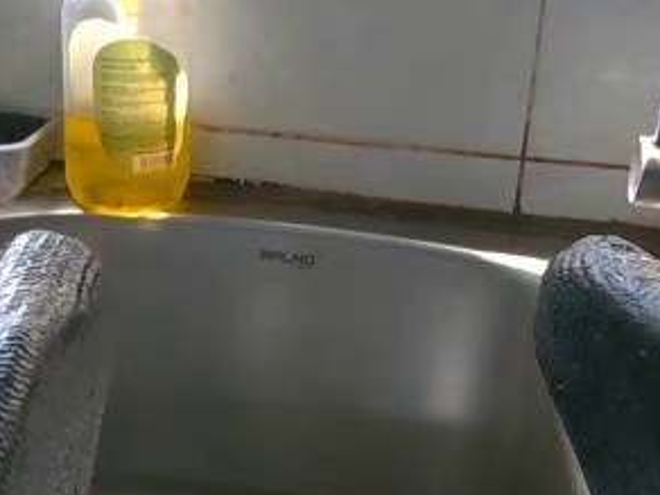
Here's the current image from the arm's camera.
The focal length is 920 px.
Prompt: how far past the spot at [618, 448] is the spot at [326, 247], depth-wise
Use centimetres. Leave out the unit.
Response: 40.1

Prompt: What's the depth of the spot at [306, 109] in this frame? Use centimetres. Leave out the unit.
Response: 52.4

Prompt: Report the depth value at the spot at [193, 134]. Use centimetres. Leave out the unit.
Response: 53.8

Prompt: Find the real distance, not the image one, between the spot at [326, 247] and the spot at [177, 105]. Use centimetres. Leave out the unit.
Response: 11.0

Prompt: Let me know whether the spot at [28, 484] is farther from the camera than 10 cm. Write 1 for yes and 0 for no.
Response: 0

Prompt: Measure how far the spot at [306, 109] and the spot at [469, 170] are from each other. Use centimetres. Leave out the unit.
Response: 9.8

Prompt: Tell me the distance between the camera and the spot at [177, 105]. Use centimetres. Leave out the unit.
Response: 48.1

